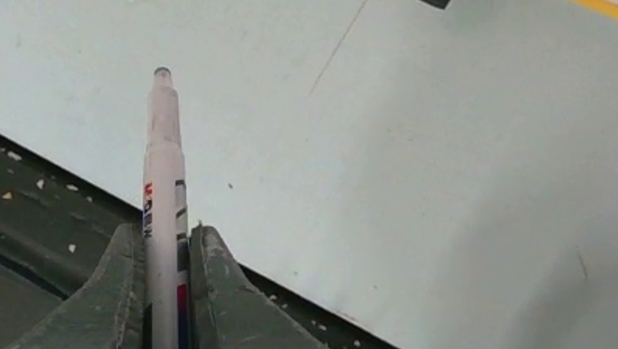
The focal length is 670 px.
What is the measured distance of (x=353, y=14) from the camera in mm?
316

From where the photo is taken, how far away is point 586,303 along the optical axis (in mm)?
343

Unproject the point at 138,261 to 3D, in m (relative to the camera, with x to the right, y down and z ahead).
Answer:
(-0.030, 0.015, 0.114)

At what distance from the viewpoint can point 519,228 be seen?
1.102 feet

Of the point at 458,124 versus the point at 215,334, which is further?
the point at 458,124

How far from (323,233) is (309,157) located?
3.9 centimetres

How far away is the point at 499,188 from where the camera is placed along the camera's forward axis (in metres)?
0.332

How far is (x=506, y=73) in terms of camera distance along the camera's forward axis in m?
0.320

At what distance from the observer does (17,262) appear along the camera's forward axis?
1.144 feet

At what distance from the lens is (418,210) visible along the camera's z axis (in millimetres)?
336

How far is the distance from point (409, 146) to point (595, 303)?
11.3 centimetres

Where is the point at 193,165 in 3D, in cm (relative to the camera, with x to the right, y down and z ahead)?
(-5.9, -0.5, 33.6)

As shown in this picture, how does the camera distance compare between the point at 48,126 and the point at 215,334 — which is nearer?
the point at 215,334

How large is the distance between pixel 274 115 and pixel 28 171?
0.442 feet

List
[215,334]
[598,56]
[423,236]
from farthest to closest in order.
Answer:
1. [423,236]
2. [598,56]
3. [215,334]

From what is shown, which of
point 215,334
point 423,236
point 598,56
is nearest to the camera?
point 215,334

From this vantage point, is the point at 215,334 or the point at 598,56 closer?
the point at 215,334

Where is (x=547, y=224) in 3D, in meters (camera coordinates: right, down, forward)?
(0.107, 0.023, 0.335)

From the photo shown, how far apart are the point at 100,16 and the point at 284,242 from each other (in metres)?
0.147

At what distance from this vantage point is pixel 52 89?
0.330m

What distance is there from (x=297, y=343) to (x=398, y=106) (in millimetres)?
250

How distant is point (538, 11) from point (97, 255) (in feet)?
0.795

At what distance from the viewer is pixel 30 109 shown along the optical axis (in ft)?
1.091
